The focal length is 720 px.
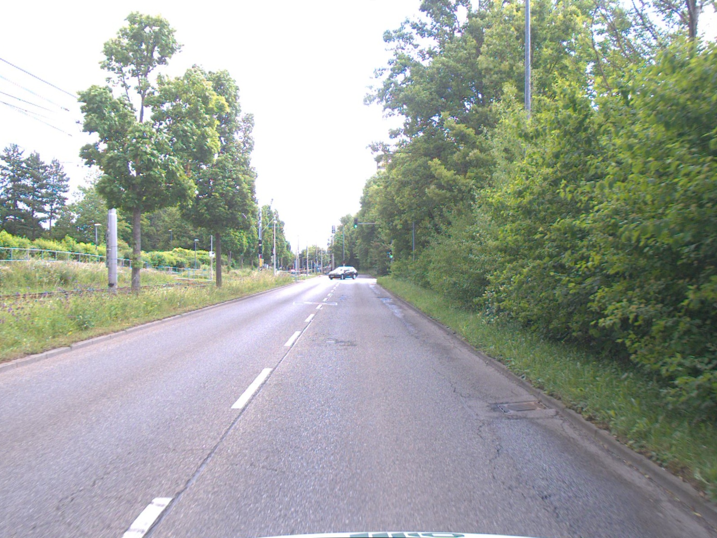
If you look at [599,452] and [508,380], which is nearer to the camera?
[599,452]

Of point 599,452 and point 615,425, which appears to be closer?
point 599,452

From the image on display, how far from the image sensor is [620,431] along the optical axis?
6.32m

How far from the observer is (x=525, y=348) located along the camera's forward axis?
34.7 ft

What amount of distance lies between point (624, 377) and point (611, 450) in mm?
1873

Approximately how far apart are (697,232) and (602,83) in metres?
6.87

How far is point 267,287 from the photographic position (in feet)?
149

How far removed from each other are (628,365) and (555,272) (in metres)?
1.45

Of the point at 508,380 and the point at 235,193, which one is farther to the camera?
the point at 235,193

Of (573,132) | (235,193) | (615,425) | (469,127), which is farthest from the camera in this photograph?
(235,193)

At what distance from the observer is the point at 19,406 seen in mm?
8015

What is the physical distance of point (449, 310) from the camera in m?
20.7

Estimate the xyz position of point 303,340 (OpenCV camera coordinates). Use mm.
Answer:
(-1143, 1432, 15111)

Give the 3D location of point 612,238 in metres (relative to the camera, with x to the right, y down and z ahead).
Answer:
(2.43, -0.28, 6.88)

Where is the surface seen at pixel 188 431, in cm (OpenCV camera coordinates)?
(-158, 144, 678)

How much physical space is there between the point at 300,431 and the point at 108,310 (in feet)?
36.2

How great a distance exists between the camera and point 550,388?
27.2 ft

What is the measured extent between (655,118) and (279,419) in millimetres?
4400

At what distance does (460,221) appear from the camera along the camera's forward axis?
73.3 feet

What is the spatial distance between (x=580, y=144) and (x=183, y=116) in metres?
13.7

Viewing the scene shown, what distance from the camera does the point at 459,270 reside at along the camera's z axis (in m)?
21.0

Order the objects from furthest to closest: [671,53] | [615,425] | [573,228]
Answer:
[573,228] → [615,425] → [671,53]

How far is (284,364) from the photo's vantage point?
11.4m
